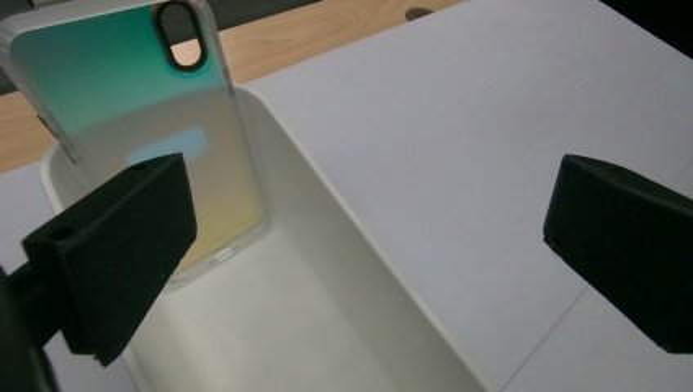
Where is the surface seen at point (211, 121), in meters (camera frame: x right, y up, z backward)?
(-0.070, 0.039, -0.182)

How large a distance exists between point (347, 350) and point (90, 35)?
19.4 cm

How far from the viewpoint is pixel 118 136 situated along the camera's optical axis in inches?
6.22

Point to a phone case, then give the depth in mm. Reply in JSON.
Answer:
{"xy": [154, 139], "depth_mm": 171}

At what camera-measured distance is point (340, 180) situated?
27.4 cm

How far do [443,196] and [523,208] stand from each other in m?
0.069

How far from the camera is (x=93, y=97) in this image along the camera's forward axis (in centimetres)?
14.1

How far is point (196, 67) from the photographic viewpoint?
0.163 m

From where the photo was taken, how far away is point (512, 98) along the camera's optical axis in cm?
35.8

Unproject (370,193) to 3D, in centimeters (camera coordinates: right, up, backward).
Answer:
(1.8, 0.2, -27.3)

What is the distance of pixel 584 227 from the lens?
7.8cm

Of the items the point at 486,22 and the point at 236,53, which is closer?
the point at 236,53

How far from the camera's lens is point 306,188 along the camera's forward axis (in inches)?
6.92

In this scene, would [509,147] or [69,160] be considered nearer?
[69,160]

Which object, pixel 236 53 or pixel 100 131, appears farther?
pixel 236 53

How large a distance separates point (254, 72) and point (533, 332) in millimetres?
323

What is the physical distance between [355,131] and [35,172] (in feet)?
0.759

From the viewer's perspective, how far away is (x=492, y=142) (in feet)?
1.056
